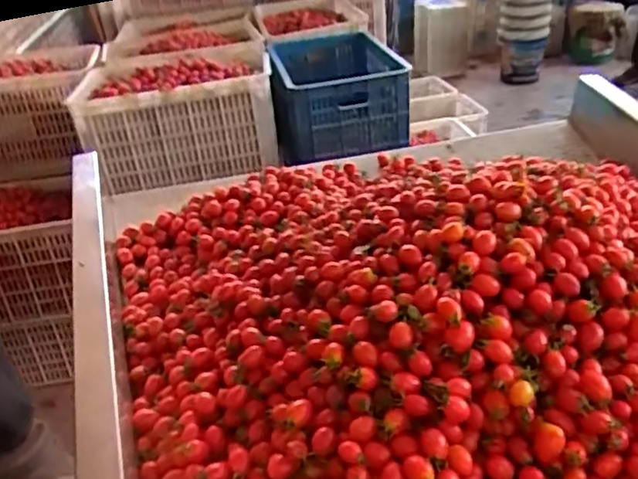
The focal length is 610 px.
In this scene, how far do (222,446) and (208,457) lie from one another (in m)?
0.021

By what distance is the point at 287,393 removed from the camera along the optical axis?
0.670m

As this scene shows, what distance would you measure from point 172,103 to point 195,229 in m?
0.585

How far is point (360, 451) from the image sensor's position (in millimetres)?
575

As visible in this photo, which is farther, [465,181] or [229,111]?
[229,111]

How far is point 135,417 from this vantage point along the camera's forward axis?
734mm

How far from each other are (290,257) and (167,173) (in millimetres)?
941

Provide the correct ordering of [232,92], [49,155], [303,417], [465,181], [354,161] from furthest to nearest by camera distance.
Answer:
[49,155]
[232,92]
[354,161]
[465,181]
[303,417]

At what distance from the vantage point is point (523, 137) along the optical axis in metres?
1.345

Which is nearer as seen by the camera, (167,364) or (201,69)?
(167,364)

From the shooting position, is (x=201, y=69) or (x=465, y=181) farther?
(x=201, y=69)

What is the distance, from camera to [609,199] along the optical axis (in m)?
0.824

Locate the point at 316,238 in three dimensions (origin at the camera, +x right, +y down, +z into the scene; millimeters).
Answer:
(-4, -2, 837)

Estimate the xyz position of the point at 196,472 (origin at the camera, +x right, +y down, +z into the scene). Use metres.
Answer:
(-0.126, 0.240, 0.632)

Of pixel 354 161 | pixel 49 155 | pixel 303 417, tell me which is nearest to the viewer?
pixel 303 417

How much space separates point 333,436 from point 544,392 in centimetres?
21.8

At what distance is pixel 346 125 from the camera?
1.574 m

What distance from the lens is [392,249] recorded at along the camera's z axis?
0.714 meters

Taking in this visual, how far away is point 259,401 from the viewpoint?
69.1 centimetres

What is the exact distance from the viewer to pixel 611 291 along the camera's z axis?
0.685 meters

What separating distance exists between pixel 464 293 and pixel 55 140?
1572 mm

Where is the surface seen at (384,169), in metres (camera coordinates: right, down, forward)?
(0.135, -0.144, 1.264)

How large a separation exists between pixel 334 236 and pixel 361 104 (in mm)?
777
